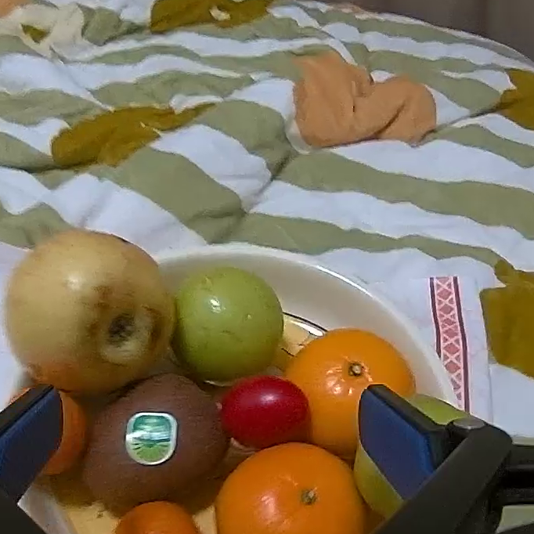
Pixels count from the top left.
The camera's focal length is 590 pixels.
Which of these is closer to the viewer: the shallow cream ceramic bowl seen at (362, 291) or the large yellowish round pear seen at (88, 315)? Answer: The large yellowish round pear
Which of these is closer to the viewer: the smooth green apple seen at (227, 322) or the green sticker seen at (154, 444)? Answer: The green sticker
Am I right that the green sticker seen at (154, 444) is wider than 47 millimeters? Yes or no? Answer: No
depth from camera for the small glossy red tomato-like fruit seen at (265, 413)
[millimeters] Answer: Roughly 220 millimeters
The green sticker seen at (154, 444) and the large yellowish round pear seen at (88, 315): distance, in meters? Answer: Roughly 0.055 meters
